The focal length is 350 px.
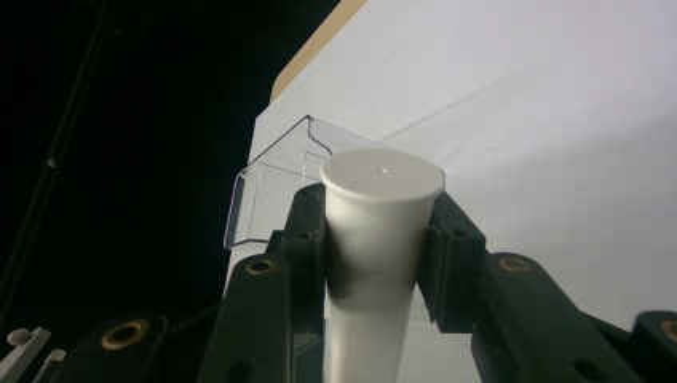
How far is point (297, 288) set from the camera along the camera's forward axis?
7.7cm

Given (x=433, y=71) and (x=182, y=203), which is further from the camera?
(x=182, y=203)

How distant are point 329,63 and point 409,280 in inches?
15.27

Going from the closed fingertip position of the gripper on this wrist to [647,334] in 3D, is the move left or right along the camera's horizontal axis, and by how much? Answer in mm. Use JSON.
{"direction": "right", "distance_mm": 40}

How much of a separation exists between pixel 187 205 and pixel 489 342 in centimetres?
121.6

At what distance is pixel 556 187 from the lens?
16.4 centimetres

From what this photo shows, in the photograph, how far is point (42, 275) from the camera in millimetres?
945

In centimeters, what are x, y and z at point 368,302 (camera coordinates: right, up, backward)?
(0.8, -2.9, -8.9)

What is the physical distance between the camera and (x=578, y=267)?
0.149m

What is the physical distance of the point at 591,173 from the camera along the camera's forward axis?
0.502ft

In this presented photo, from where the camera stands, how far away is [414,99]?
0.890ft

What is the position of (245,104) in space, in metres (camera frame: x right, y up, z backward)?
(-0.359, 0.334, -1.339)

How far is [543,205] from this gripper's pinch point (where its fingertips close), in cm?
10.6

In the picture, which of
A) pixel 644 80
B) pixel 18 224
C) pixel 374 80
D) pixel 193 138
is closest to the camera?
pixel 644 80

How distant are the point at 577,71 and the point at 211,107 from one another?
4.165ft

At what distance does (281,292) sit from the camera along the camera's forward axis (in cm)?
6.3

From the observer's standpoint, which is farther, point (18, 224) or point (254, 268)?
point (18, 224)

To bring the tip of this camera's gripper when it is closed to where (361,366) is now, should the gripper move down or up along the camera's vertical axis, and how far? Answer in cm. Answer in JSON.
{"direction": "down", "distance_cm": 4.6}

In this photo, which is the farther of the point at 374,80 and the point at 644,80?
the point at 374,80

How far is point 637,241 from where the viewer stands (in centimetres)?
13.4

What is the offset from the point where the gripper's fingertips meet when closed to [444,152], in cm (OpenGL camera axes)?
(6.2, 3.2, -11.8)

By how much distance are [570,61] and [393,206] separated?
15.8 centimetres

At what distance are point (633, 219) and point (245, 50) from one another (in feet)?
4.797

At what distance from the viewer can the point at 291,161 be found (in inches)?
9.55

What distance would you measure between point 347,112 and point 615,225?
0.855 ft

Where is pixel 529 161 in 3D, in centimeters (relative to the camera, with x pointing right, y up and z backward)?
(9.9, 1.5, -17.9)

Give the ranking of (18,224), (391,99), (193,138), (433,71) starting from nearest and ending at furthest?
(433,71), (391,99), (18,224), (193,138)
